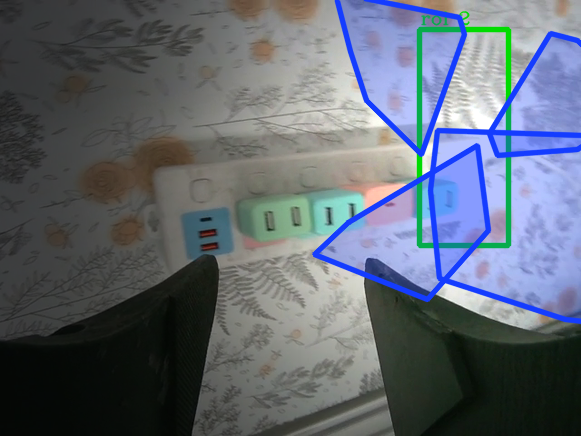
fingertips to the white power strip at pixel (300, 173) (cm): 14
